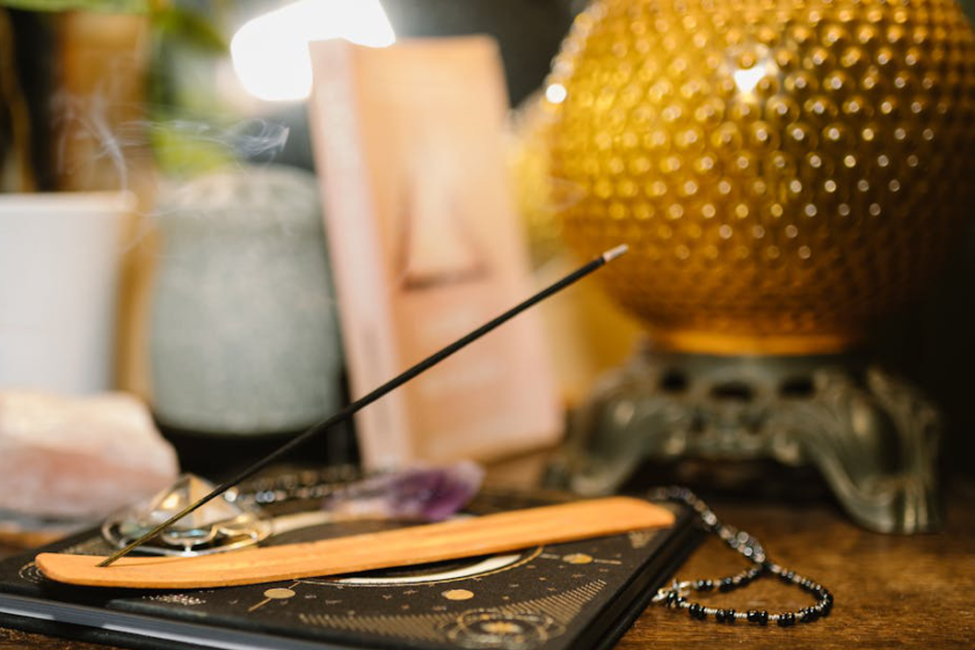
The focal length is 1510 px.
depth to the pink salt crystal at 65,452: 0.63 metres.
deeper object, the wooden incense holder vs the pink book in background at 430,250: The pink book in background.
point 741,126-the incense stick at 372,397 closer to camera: The incense stick at 372,397.
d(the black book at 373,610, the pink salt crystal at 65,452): 0.19 metres.
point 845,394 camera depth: 0.67 metres.
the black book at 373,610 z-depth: 0.50 metres.
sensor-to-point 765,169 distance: 0.63 metres.
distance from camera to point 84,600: 0.51 metres.
